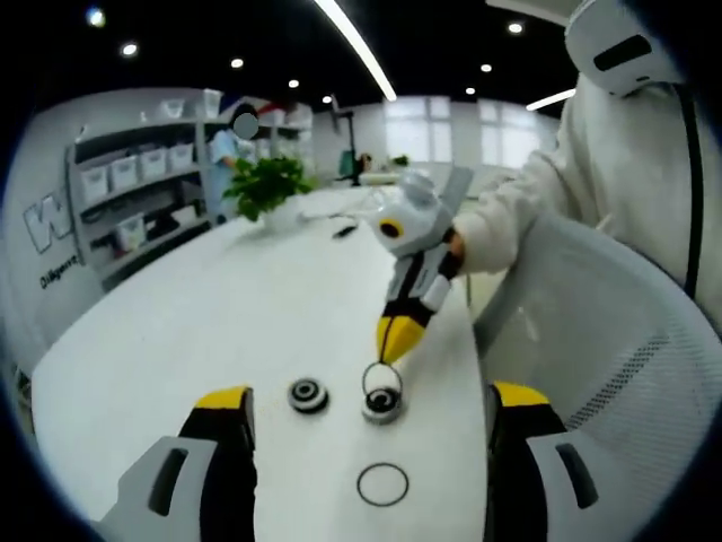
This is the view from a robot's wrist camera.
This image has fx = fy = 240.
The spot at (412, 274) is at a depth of 26.5 centimetres.
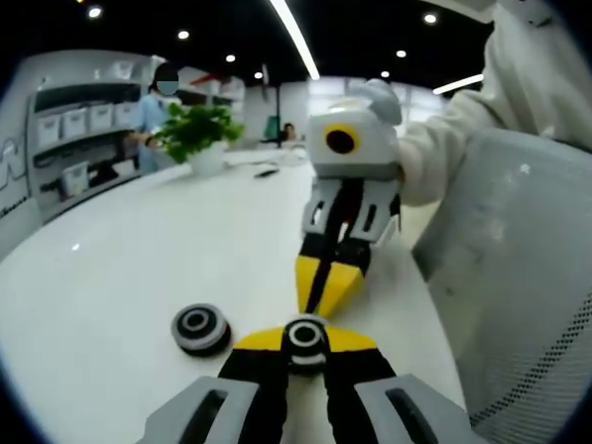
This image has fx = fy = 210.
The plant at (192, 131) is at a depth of 64.4 centimetres.
